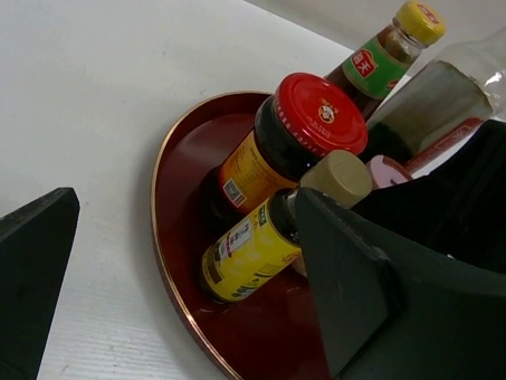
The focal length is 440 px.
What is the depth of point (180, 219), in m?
0.342
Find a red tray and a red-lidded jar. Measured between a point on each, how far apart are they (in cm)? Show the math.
Red tray: pixel (263, 339), depth ~ 31.4 cm
Red-lidded jar: pixel (309, 120), depth ~ 25.9 cm
Difference in the image plane ~ 15.6 cm
Depth difference = 31.4 - 25.9 = 5.5 cm
Straight-line distance = sqrt(difference in the image plane**2 + depth difference**2) = sqrt(15.6**2 + 5.5**2) = 16.5 cm
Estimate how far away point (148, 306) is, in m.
0.295
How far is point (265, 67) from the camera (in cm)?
52.1
